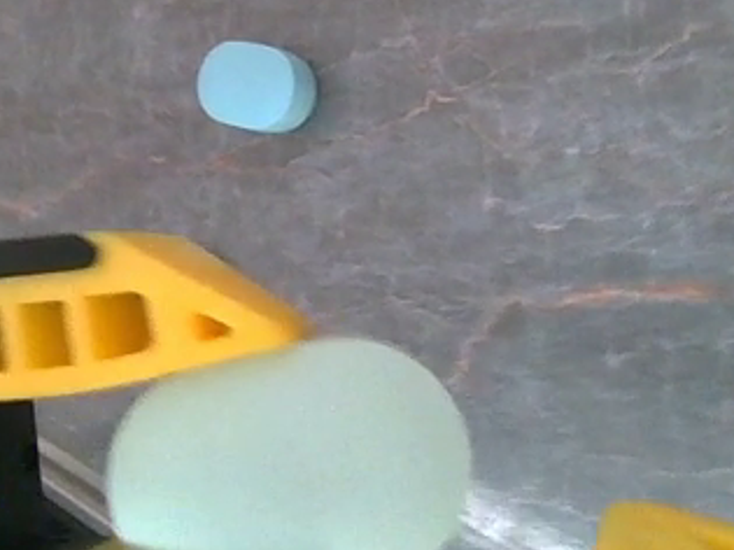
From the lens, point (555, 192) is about 38 centimeters away.
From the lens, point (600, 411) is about 37 centimeters away.
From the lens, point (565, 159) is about 37 centimeters away.
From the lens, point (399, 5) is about 41 centimeters away.
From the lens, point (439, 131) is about 40 centimeters away.
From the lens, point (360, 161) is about 42 centimeters away.
